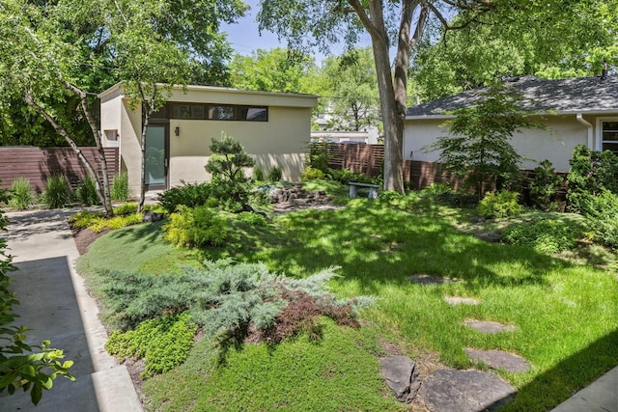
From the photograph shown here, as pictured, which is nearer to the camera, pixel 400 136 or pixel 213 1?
pixel 400 136

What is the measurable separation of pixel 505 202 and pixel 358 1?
21.4ft

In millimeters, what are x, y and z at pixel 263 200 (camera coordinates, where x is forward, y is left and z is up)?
(10852, 1144, 145)

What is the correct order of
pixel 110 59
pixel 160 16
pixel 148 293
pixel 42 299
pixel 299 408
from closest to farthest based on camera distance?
pixel 299 408 < pixel 148 293 < pixel 42 299 < pixel 160 16 < pixel 110 59

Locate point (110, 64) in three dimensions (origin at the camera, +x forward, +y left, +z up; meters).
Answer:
(17.11, 7.81, 5.58)

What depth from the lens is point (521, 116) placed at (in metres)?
10.1

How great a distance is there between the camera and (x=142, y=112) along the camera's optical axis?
1282 centimetres

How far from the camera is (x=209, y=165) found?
9.48 meters

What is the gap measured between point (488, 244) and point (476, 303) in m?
2.66

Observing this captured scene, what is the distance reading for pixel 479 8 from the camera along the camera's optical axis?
12.5 meters

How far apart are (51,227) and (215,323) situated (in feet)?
23.2

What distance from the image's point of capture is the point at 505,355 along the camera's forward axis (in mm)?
3570

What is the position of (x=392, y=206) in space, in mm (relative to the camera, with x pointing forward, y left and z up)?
(10836, -2081, 0)

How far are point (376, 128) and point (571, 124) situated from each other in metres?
26.9

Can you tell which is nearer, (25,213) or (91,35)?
(25,213)

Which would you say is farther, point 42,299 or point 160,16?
point 160,16

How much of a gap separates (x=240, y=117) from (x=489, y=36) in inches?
339

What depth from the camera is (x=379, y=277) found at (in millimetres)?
5387

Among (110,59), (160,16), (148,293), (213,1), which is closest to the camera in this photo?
(148,293)

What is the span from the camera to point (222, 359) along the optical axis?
10.5 feet

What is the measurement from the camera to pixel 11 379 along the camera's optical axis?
1504 mm

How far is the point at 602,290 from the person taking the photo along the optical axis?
4.89 metres

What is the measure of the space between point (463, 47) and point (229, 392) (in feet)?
49.6
